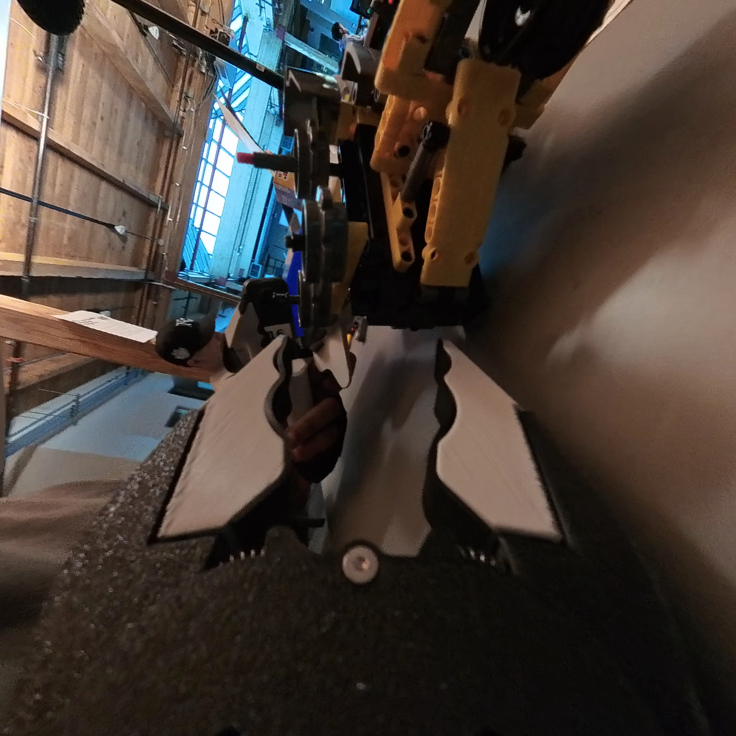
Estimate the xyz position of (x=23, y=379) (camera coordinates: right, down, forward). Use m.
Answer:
(-3.641, 0.120, 3.268)

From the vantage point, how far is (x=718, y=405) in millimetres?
69

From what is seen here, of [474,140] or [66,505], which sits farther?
[66,505]

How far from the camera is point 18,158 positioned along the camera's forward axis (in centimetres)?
271.2

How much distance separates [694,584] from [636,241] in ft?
0.300

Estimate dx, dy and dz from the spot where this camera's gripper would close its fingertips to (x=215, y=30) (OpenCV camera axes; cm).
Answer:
(-223.9, -493.2, 437.2)

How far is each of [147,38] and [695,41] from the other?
6.110 metres

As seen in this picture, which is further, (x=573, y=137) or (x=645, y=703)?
(x=573, y=137)

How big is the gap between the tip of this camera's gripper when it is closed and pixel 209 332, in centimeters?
14.2

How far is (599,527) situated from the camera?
62 millimetres

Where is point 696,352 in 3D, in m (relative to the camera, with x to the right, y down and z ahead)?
(0.080, -0.004, 0.075)

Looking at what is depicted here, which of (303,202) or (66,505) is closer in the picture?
(303,202)

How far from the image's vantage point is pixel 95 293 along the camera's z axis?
13.546ft

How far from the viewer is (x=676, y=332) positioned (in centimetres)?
8.0

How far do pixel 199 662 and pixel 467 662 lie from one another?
36 mm

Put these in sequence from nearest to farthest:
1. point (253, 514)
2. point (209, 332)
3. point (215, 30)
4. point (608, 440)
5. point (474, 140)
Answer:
point (253, 514) < point (608, 440) < point (474, 140) < point (209, 332) < point (215, 30)

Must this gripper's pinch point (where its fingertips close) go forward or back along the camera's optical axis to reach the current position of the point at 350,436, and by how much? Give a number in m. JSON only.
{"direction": "forward", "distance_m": 0.162}

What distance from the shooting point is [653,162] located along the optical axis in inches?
3.82

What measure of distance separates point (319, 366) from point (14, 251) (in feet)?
14.273

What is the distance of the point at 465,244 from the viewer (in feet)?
0.422

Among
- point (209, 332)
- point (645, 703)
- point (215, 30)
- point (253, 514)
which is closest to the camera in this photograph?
point (645, 703)

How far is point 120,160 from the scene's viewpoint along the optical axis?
4027 mm

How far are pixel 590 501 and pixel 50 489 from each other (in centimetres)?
47.9

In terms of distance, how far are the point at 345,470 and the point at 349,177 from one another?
0.245m

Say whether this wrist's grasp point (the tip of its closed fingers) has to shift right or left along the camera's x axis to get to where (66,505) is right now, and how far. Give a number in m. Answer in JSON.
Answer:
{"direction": "left", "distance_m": 0.288}

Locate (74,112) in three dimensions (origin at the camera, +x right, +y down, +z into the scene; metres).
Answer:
(-3.018, -2.624, 3.176)

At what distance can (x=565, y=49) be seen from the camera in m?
0.091
